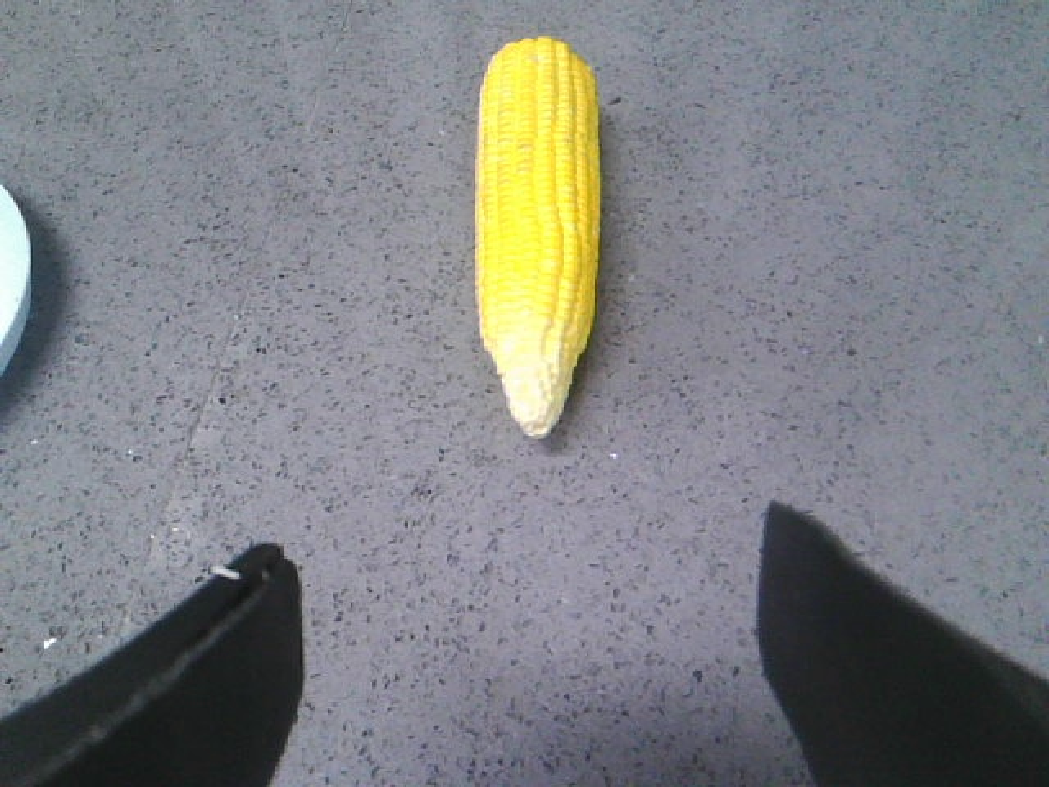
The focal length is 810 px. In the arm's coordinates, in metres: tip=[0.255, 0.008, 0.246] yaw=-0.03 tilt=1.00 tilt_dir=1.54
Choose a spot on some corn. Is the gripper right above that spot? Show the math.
Corn: at (536, 127)
Going straight down, the gripper lands at: (547, 782)
Offset right in the picture: about 0.003 m
Offset up in the picture: about 0.219 m
Picture right, in the arm's axes = (cos(yaw), sin(yaw)) = (cos(-0.03), sin(-0.03)) = (1.000, -0.030)
Picture up, in the arm's axes = (-sin(yaw), cos(yaw)) = (0.030, 1.000)
Move = offset right * picture right + offset up * picture up = 0.003 * (1.000, -0.030) + 0.219 * (0.030, 1.000) = (0.010, 0.219) m
Target = tip + move = (0.255, 0.008) + (0.010, 0.219) = (0.265, 0.227) m
Length of the move = sqrt(0.010^2 + 0.219^2) = 0.219 m
Lined up (within 0.02 m)? 0.219 >= 0.02, so no
